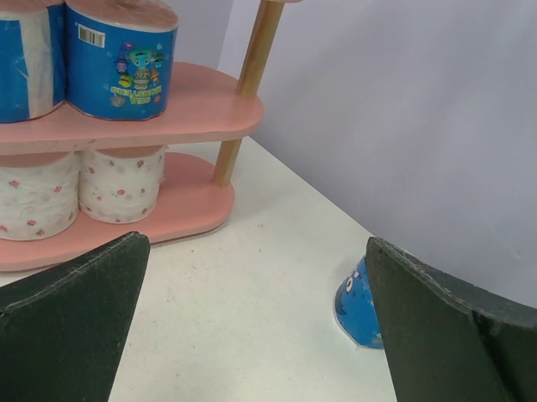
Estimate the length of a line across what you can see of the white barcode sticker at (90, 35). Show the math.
Real span ≈ 2.4 cm
Opposite edges: (79, 31), (104, 41)
Apparent span = sqrt((104 - 79)^2 + (41 - 31)^2) = 27 px
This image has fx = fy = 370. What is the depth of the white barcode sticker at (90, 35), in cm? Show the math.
Distance = focal length * real span / apparent span = 370 * 2.4 / 27 = 32.9 cm
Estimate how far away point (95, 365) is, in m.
0.106
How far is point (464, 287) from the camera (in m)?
0.092
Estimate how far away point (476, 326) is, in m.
0.070
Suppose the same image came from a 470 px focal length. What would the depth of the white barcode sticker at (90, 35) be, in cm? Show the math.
Distance = focal length * real span / apparent span = 470 * 2.4 / 27 = 41.8 cm
